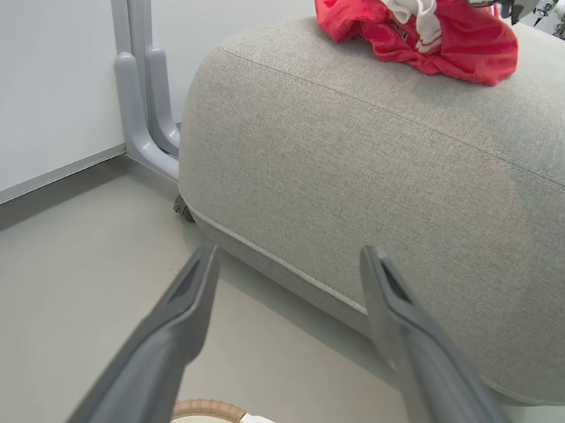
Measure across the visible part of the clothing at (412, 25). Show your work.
Real size: about 20.8 cm
Edge pixels: (316, 8), (517, 45)
Size in the image = sqrt((517 - 316)^2 + (45 - 8)^2) = 204 px
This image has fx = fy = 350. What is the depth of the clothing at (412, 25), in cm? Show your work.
Distance = focal length * real size / size in the image = 350 * 20.8 / 204 = 35.7 cm
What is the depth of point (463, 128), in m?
0.31
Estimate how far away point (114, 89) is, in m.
0.58
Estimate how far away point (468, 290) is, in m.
0.33
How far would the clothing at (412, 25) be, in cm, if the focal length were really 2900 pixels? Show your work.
Distance = focal length * real size / size in the image = 2900 * 20.8 / 204 = 295.7 cm
